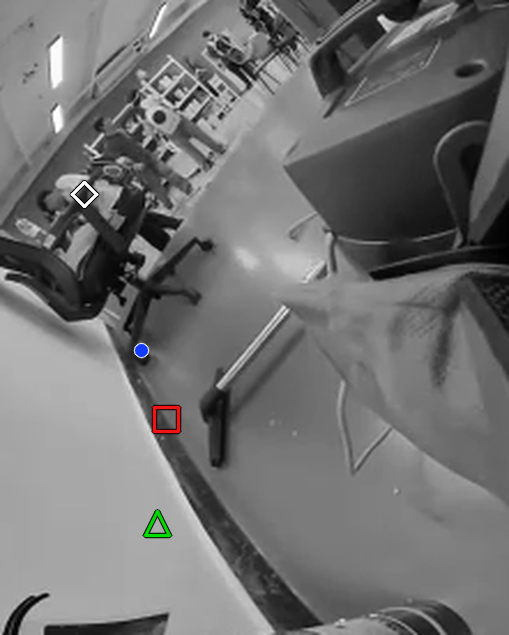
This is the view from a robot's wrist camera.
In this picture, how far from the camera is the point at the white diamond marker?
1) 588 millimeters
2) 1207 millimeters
2
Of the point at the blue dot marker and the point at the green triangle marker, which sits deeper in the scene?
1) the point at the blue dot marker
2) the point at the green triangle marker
1
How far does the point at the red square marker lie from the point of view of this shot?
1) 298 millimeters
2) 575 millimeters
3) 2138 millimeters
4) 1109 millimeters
4
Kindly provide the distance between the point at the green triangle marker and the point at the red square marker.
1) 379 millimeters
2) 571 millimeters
2
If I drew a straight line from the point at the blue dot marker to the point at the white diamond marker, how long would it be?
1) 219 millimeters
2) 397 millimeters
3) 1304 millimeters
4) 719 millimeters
4
